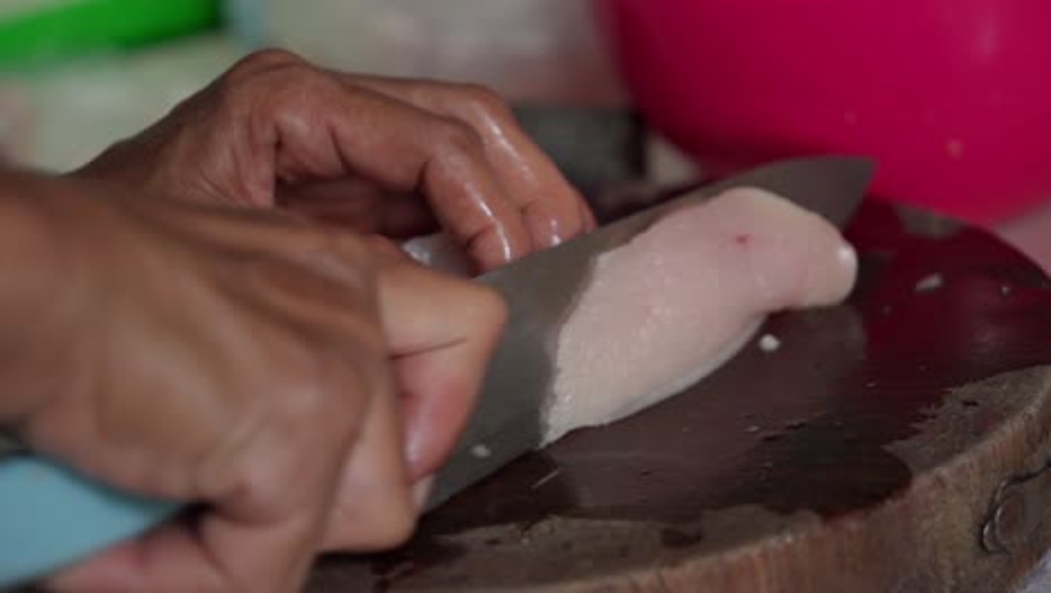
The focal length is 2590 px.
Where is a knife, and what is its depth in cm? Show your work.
Location: (562, 286)
Opposite edges: (427, 502), (867, 160)
Size in pixels = sqrt((867 - 427)^2 + (502 - 160)^2) = 557 px
Actual size: about 17.0 cm
Distance from the camera = focal length * actual size / size in pixels = 2590 * 17.0 / 557 = 79.0 cm
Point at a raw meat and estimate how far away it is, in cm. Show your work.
Location: (681, 302)
Opposite edges: (555, 351), (838, 234)
Size in pixels = sqrt((838 - 555)^2 + (351 - 234)^2) = 306 px
Actual size: about 10.0 cm
Distance from the camera = focal length * actual size / size in pixels = 2590 * 10.0 / 306 = 84.6 cm
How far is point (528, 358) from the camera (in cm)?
78.5
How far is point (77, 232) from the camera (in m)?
0.618
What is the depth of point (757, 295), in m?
0.860
